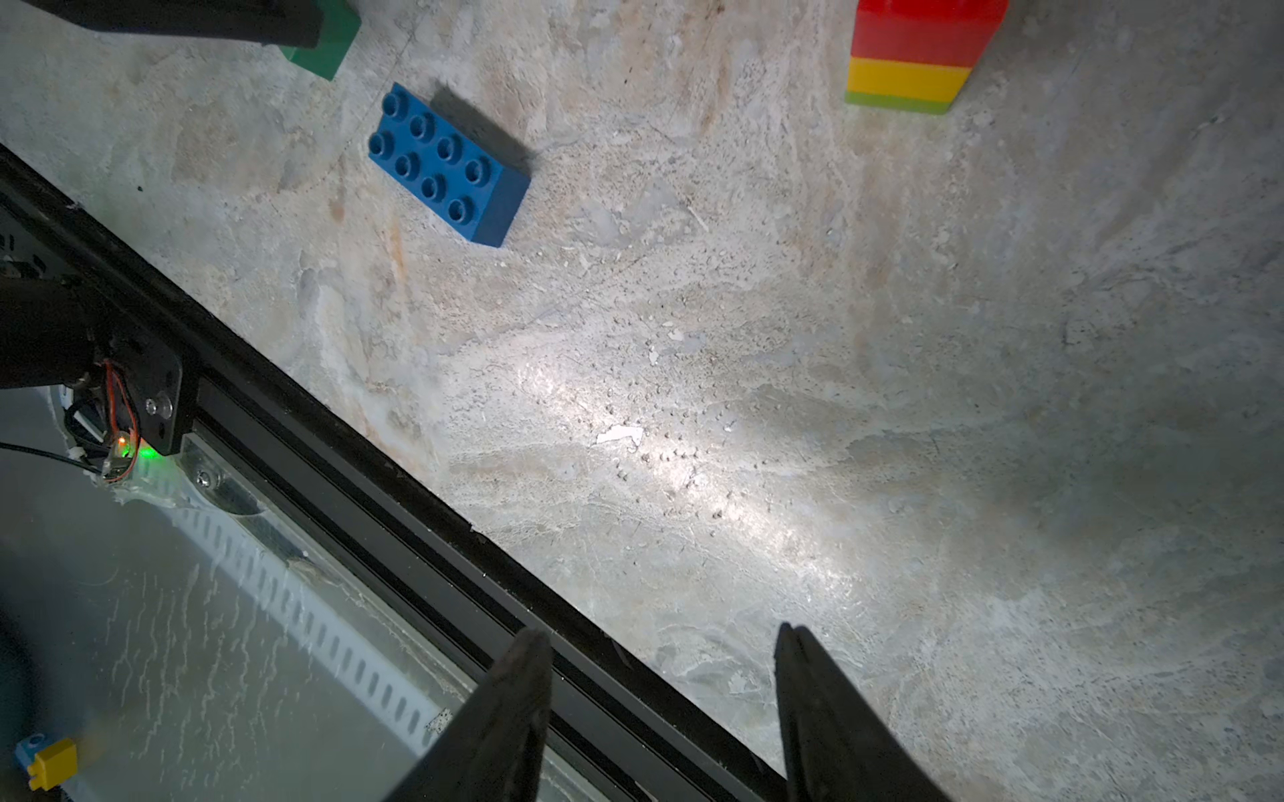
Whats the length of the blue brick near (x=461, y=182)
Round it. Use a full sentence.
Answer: The overall length of the blue brick near (x=461, y=182) works out to 6 cm.
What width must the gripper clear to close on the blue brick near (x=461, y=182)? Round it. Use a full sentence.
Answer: The span of the blue brick near (x=461, y=182) from edge to edge is 3 cm.
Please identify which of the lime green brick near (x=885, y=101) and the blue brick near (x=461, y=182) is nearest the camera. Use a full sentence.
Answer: Out of the lime green brick near (x=885, y=101) and the blue brick near (x=461, y=182), closest to the camera is the lime green brick.
